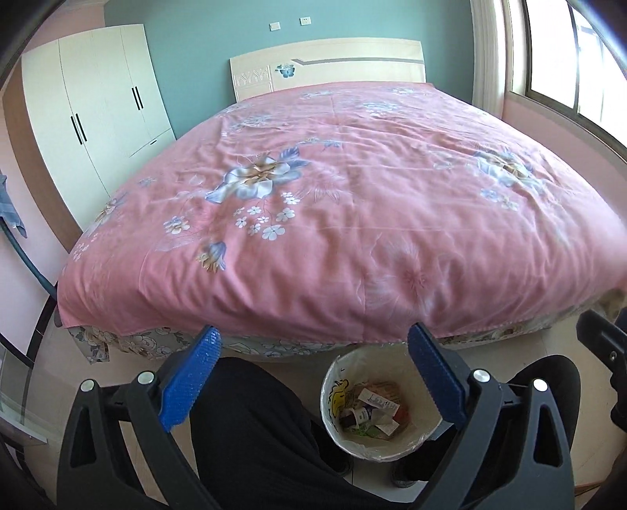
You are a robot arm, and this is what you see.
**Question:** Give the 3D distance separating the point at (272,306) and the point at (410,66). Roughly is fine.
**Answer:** approx 2377 mm

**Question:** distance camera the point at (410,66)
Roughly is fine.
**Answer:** The point at (410,66) sits about 1522 mm away.

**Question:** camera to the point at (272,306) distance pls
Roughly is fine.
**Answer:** The camera is 313 mm from the point at (272,306).

